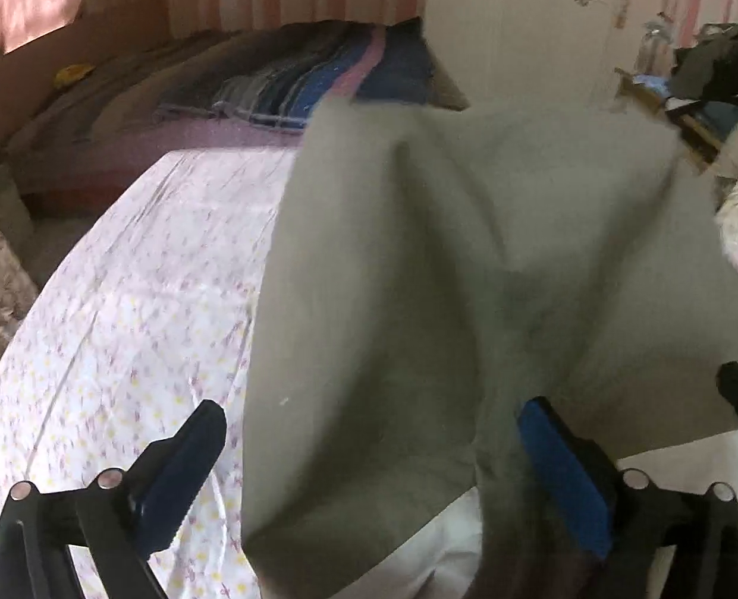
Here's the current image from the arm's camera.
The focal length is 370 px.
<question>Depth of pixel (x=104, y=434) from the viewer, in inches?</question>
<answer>5.5</answer>
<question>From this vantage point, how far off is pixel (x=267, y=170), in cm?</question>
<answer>29.4</answer>
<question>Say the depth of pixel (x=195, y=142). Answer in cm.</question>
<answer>103.9</answer>
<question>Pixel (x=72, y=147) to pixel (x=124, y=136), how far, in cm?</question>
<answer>32.9</answer>
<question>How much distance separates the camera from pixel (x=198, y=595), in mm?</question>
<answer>100</answer>
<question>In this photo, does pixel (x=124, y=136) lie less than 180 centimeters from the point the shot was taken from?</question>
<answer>yep</answer>
